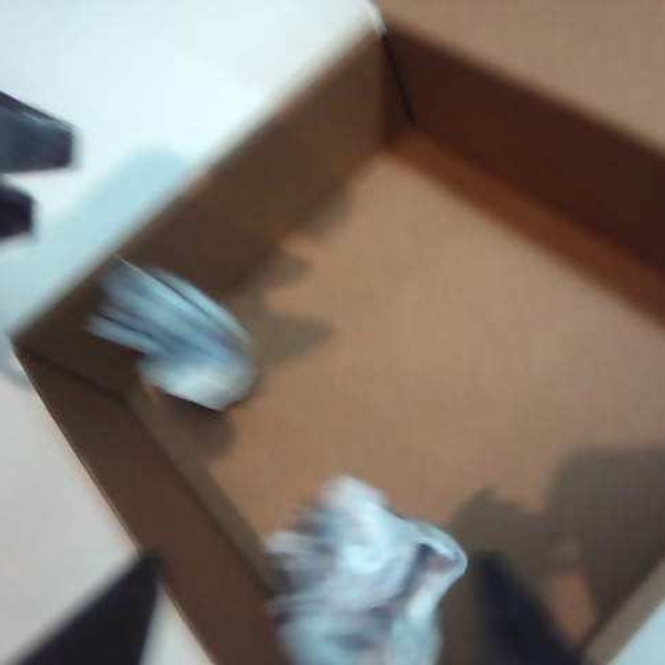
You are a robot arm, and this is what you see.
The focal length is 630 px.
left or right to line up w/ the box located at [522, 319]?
right

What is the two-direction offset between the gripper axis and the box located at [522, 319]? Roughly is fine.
6cm right and 4cm down

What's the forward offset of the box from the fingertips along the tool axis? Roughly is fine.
15cm

